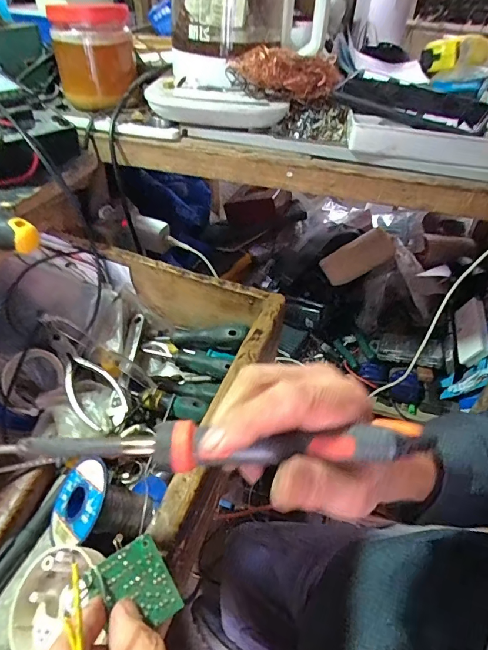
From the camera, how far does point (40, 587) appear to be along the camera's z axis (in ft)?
0.897

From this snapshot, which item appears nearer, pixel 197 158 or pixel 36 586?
pixel 36 586

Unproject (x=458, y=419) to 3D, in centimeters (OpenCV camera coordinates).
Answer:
(16.8, 7.4, 32.8)

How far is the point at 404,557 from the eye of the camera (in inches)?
16.05

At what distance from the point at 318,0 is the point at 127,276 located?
37.2 centimetres

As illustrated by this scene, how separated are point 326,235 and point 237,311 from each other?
0.453 metres

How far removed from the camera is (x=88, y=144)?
1.633 feet

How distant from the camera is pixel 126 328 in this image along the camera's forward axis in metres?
0.473

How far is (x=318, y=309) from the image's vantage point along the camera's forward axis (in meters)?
0.702

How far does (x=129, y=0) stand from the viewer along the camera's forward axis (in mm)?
848

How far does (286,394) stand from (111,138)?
41.2cm

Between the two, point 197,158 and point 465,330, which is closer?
point 197,158

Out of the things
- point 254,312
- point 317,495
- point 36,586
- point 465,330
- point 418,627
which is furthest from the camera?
point 465,330

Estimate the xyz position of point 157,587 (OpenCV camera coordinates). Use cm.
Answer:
(-4.8, 14.7, 23.3)

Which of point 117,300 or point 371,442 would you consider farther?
point 117,300

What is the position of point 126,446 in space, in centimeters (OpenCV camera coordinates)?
(-6.1, 6.3, 21.9)

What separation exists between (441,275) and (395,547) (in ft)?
1.473

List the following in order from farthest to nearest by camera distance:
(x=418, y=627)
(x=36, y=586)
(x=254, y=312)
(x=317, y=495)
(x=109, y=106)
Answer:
(x=109, y=106) → (x=254, y=312) → (x=418, y=627) → (x=36, y=586) → (x=317, y=495)

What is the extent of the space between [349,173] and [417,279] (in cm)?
33.2

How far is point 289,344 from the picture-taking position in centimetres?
74.4

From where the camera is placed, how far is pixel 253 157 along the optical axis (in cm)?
45.7

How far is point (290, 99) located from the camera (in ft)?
1.575

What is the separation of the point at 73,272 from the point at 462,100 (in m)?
0.520
